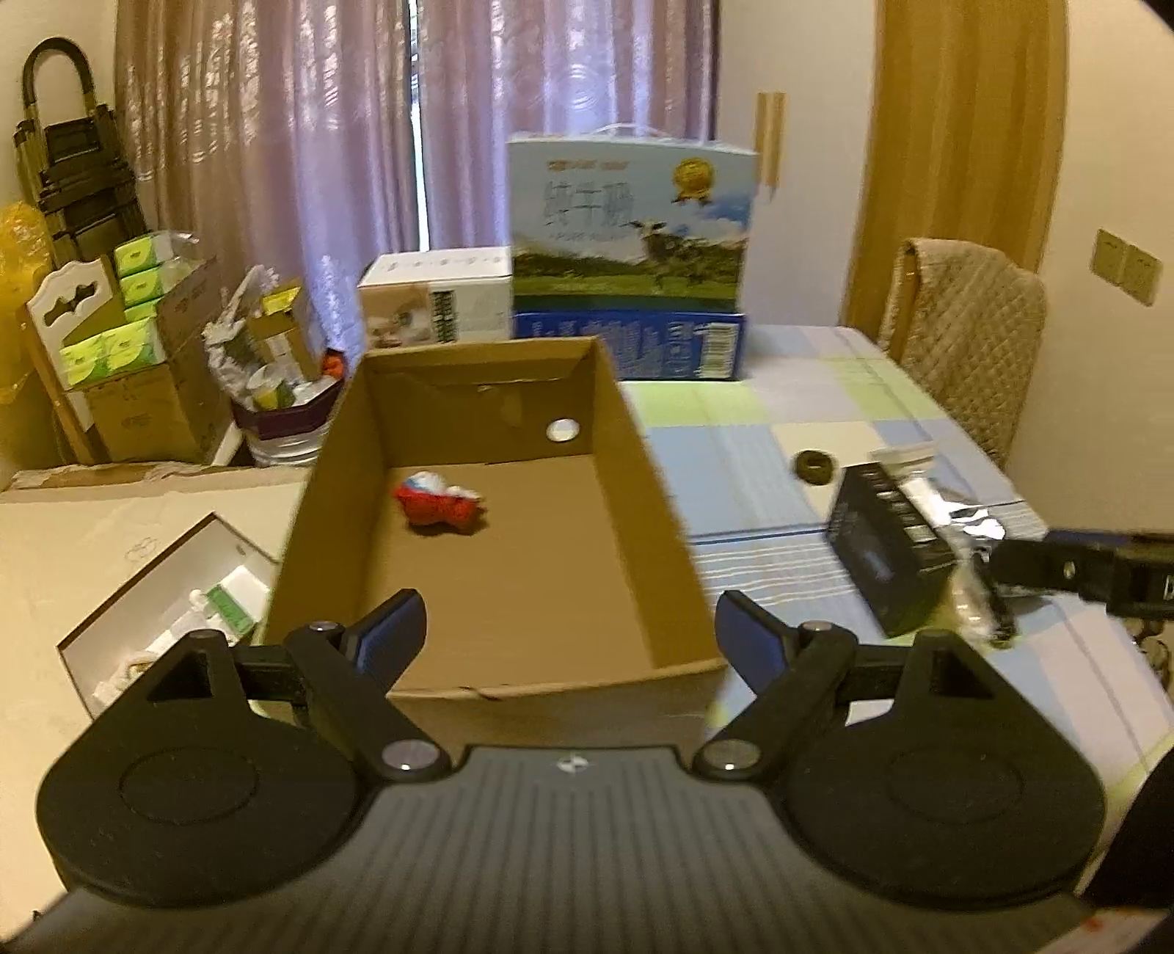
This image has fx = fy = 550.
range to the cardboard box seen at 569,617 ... 392 mm
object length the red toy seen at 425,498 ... 73 mm
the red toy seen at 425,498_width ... 39 mm
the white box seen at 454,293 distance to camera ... 601 mm
